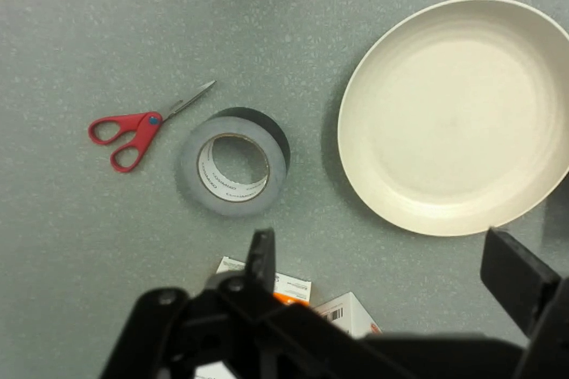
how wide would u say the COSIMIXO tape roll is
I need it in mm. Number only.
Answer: 115
